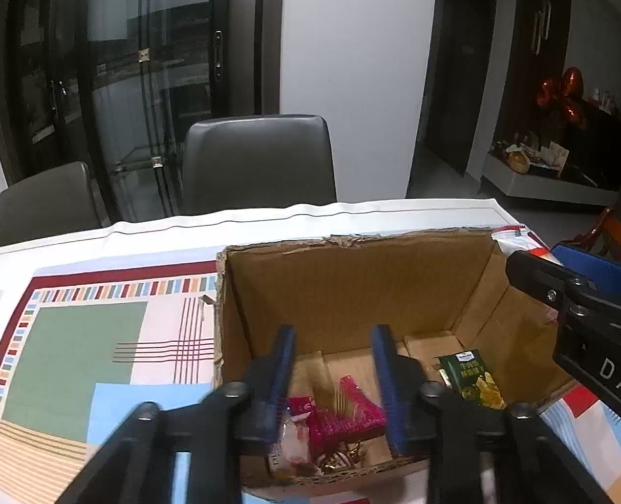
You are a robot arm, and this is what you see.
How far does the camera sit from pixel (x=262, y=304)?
22.9 cm
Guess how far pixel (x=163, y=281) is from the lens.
38.7 cm
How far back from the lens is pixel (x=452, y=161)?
269.7 cm
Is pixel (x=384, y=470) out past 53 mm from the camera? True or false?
true
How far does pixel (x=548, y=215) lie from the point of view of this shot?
204.4 cm
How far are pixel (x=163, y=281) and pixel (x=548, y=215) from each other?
286.6 cm
